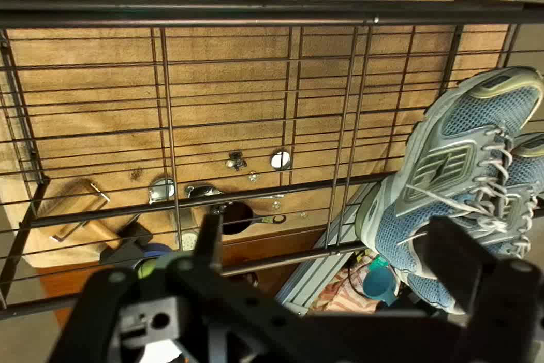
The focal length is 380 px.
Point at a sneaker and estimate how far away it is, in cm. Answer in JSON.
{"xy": [448, 182], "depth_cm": 40.4}
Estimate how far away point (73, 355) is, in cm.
8.0
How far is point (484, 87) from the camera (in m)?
0.409
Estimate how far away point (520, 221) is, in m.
0.449
